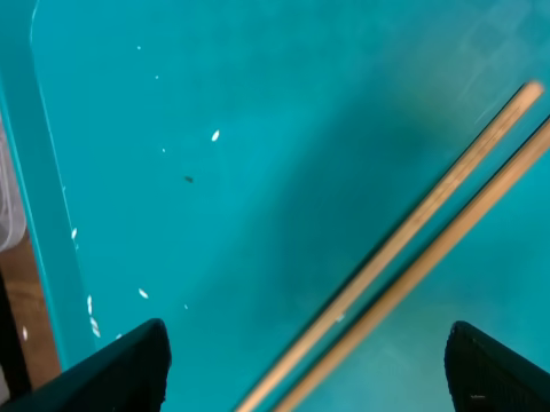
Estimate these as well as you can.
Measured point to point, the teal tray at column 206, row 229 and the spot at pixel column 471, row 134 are 14 cm apart.
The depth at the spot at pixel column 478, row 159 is 15 cm.
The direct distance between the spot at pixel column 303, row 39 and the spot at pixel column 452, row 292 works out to 13 cm.
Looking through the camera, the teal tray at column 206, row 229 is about 20 cm away.
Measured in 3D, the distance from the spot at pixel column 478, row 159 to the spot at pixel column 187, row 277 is 16 cm.
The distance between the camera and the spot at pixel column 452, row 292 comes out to 16 cm.
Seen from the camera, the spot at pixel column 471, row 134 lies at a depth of 15 cm.
